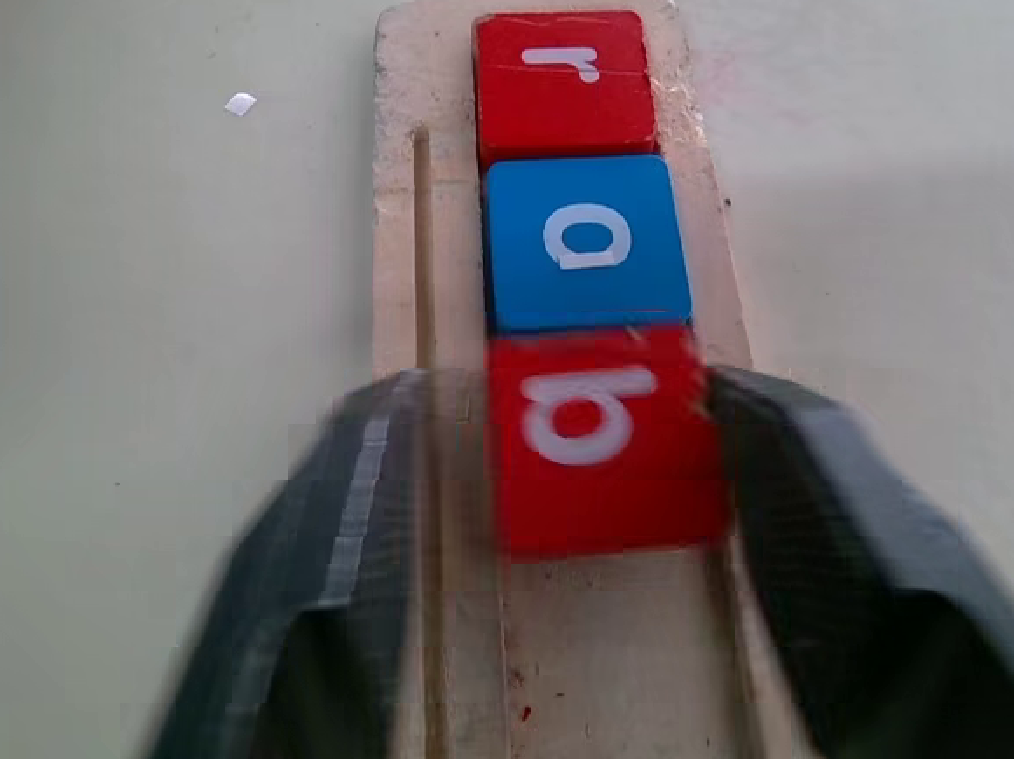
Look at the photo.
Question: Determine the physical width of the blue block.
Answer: 31 mm

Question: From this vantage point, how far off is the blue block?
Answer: 110 mm

